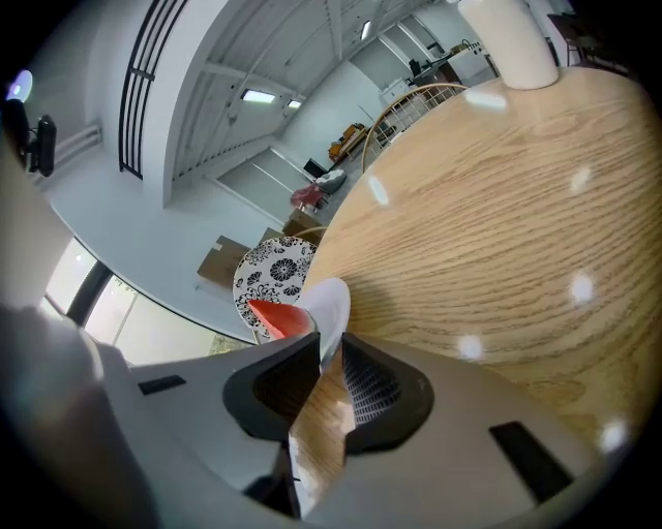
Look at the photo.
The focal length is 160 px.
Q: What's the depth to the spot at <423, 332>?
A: 0.3ft
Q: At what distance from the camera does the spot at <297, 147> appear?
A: 15.5ft
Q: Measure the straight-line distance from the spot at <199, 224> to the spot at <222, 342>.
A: 6.0ft
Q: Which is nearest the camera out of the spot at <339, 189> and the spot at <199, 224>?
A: The spot at <199, 224>
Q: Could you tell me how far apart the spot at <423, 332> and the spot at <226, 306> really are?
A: 7.9ft
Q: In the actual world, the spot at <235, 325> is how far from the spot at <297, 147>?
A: 18.5ft
